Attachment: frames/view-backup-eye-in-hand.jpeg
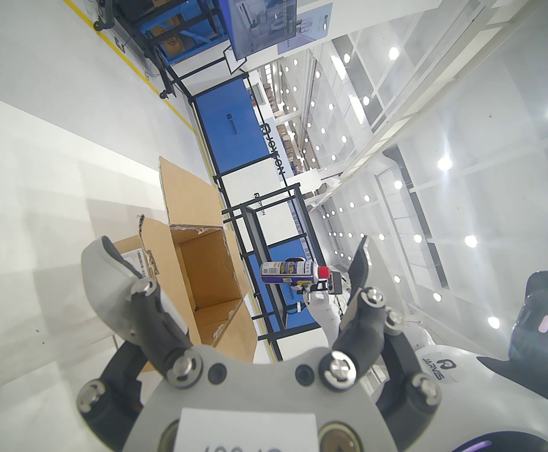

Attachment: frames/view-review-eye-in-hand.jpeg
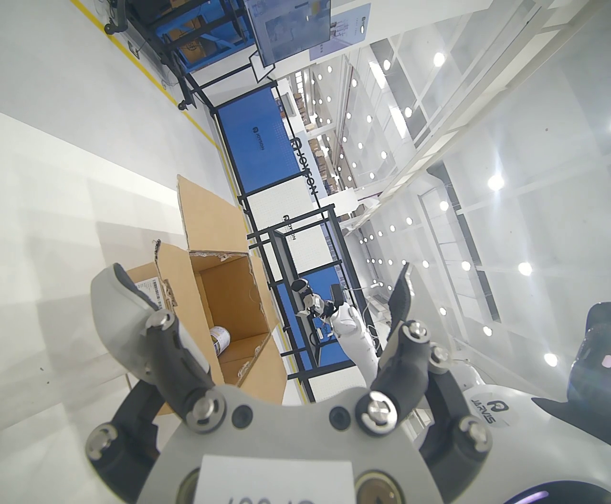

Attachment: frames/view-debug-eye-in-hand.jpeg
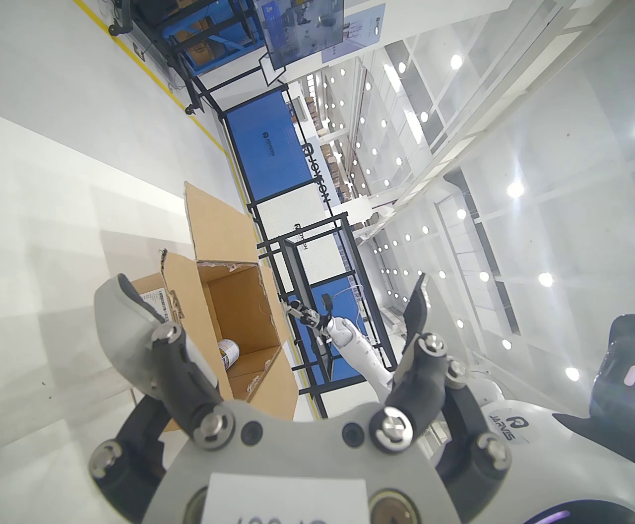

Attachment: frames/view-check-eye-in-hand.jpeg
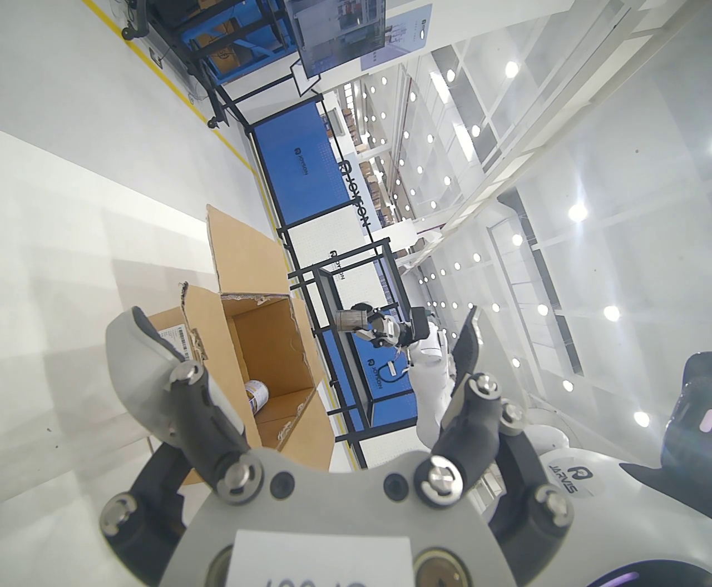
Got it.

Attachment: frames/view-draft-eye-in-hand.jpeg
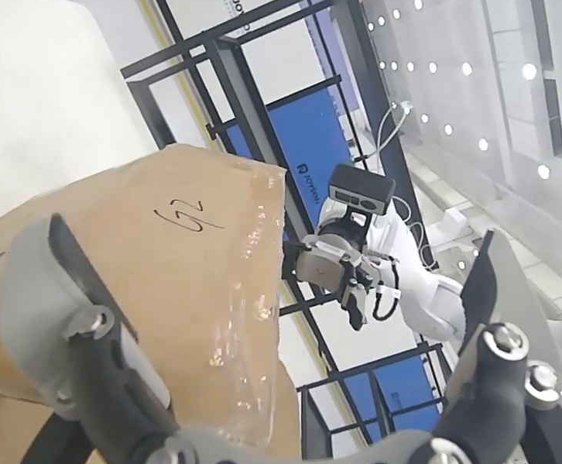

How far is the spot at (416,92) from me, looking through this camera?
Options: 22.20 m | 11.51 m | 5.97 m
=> 5.97 m
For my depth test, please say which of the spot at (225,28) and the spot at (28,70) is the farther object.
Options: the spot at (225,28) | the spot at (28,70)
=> the spot at (225,28)
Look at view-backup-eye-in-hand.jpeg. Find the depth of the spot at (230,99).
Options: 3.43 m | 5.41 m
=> 3.43 m
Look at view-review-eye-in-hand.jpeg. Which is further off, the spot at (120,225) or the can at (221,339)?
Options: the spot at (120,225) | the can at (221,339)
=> the can at (221,339)
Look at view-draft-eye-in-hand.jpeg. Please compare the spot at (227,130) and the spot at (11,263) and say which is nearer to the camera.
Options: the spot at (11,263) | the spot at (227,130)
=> the spot at (11,263)
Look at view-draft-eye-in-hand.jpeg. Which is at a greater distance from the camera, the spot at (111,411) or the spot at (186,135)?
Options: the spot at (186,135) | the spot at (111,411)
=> the spot at (186,135)
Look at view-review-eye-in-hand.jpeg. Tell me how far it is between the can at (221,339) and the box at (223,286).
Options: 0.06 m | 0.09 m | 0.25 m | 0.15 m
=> 0.15 m
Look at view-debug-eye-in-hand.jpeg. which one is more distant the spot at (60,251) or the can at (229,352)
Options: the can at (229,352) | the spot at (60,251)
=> the can at (229,352)
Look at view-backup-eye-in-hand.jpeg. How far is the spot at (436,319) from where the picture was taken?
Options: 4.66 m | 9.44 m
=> 4.66 m
